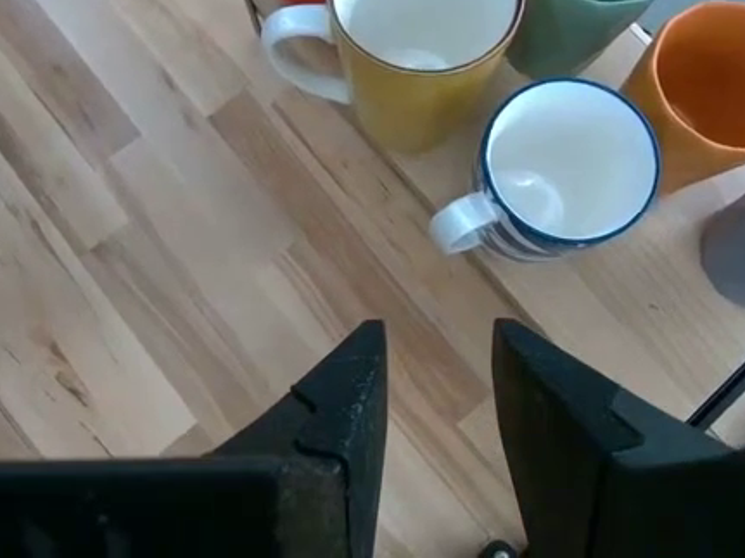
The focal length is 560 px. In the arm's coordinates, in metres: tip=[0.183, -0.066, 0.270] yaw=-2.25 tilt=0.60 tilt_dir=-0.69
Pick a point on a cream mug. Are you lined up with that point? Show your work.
Cream mug: at (426, 25)
Going straight down, the gripper lands at: (402, 375)
Offset right in the picture ≈ 0.006 m
Offset up in the picture ≈ 0.163 m
Picture right, in the arm's axes = (cos(yaw), sin(yaw)) = (cos(-2.25), sin(-2.25)) = (-0.628, -0.778)
Picture up, in the arm's axes = (-sin(yaw), cos(yaw)) = (0.778, -0.628)
Move = offset right · picture right + offset up · picture up = 0.006 · (-0.628, -0.778) + 0.163 · (0.778, -0.628) = (0.123, -0.107) m
Goal = tip + move = (0.183, -0.066) + (0.123, -0.107) = (0.306, -0.173) m
Distance to move = √(0.123² + (-0.107)²) = 0.163 m
Lined up (within 0.02 m)? 0.163 ≥ 0.02, so no
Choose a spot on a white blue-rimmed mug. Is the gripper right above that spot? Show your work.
White blue-rimmed mug: at (569, 161)
Going straight down, the gripper lands at: (402, 375)
Offset right in the picture ≈ 0.093 m
Offset up in the picture ≈ 0.120 m
Picture right, in the arm's axes = (cos(yaw), sin(yaw)) = (cos(-2.25), sin(-2.25)) = (-0.628, -0.778)
Picture up, in the arm's axes = (-sin(yaw), cos(yaw)) = (0.778, -0.628)
Move = offset right · picture right + offset up · picture up = 0.093 · (-0.628, -0.778) + 0.120 · (0.778, -0.628) = (0.035, -0.148) m
Goal = tip + move = (0.183, -0.066) + (0.035, -0.148) = (0.218, -0.214) m
Distance to move = √(0.035² + (-0.148)²) = 0.152 m
Lined up (within 0.02 m)? 0.152 ≥ 0.02, so no
